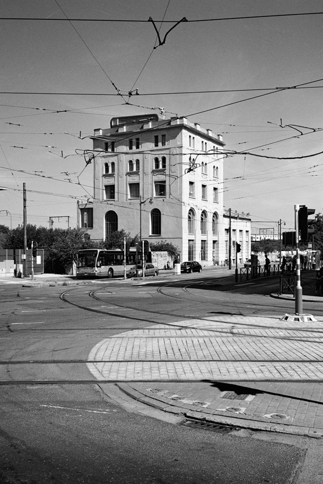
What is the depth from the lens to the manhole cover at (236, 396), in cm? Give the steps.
Opposite edges: (224, 394), (246, 398)
True size across the view ≈ 31.4 cm
Size in pixels = √((246 - 224)² + (398 - 394)²) = 22 px
Focal length ≈ 470 px
Depth = focal length × true size / size in pixels = 470 × 31.4 / 22 = 670.8 cm
